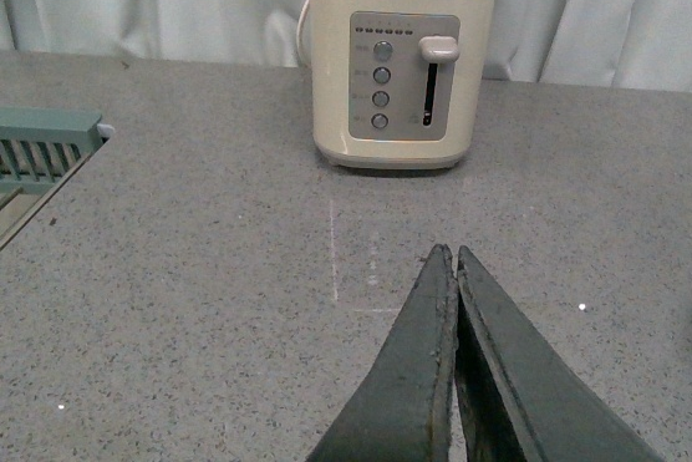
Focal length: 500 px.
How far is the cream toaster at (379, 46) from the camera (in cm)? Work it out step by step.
Physical size ≈ 14.3 cm
Endpoints: (311, 45), (484, 50)
Size in pixels = √((484 − 311)² + (50 − 45)²) = 173 px
Distance = focal length × physical size / size in pixels = 500 × 14.3 / 173 = 41.3 cm
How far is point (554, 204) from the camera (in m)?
0.461
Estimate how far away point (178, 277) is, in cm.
35.3
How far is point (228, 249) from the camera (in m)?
0.379
